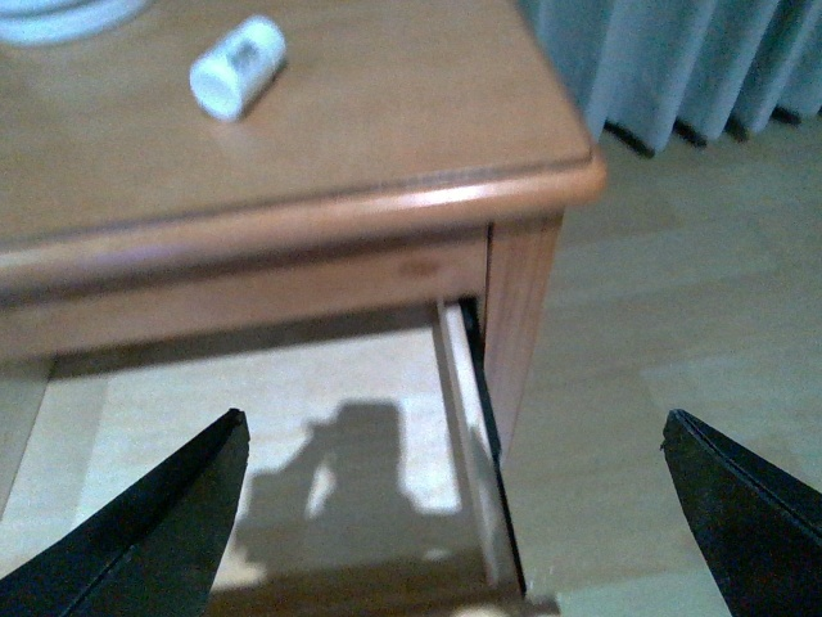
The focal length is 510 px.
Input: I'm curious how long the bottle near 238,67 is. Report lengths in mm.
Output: 64 mm, roughly.
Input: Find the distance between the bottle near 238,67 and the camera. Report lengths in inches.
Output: About 10.2 in from the camera.
